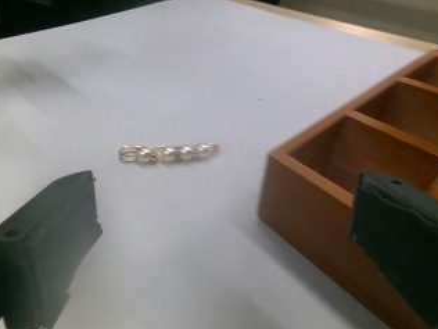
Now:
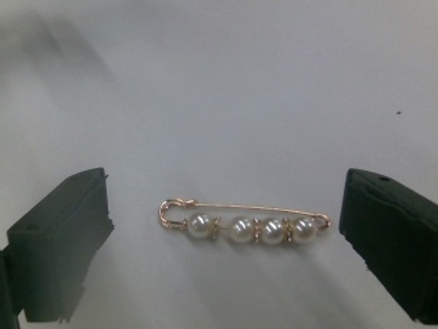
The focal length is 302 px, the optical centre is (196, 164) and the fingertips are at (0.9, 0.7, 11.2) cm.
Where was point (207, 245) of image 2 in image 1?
[149, 164]
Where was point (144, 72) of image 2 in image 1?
[103, 89]
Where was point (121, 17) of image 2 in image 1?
[81, 59]
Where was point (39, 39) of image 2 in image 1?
[17, 75]
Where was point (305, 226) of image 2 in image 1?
[204, 147]
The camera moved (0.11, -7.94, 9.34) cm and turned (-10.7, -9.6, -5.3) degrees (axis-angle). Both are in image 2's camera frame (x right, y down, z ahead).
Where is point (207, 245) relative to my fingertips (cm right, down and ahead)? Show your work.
Same point in image 1: (149, 164)
Lens distortion: small
Corrected for the turn = (149, 164) rotated by (10.7, 9.6, 5.3) degrees = (202, 105)
Shift in y = 105 - 245 = -140 px
Pixels from centre = 105 - 164 = -59 px
Depth = (focal length * move down - pixels from centre * move ahead) / shift = (302 * (-7.94) - (-59) * 9.34) / (-140) = (-2397.88 - (-551.06)) / (-140) = -1846.82 / (-140) = 13.2 cm
Right of the camera = (x - centre x) * depth / focal length = (207 - 196) * 13.2 / 302 = 0.5 cm
Down from the camera = (y - centre y) * depth / focal length = (245 - 164) * 13.2 / 302 = 3.5 cm
From the fingertips = (right, down, depth) - fingertips = (0.5, 3.5, 13.2) - (0.9, 0.7, 11.2) = (-0.4, 2.8, 2.0) cm
Is that point where the fingertips would close? no
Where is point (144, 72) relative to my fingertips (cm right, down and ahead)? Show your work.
Same point in image 1: (103, 89)
Lens distortion: small
Corrected for the turn = (103, 89) rotated by (10.7, 9.6, 5.3) degrees = (162, 23)
Shift in y = 23 - 72 = -49 px
Pixels from centre = 23 - 164 = -141 px
Depth = (focal length * move down - pixels from centre * move ahead) / shift = (302 * (-7.94) - (-141) * 9.34) / (-49) = (-2397.88 - (-1316.94)) / (-49) = -1080.94 / (-49) = 22.1 cm
Right of the camera = (x - centre x) * depth / focal length = (144 - 196) * 22.1 / 302 = -3.8 cm
Down from the camera = (y - centre y) * depth / focal length = (72 - 164) * 22.1 / 302 = -6.7 cm
From the fingertips = (right, down, depth) - fingertips = (-3.8, -6.7, 22.1) - (0.9, 0.7, 11.2) = (-4.7, -7.4, 10.9) cm
Is that point where the fingertips would close? no
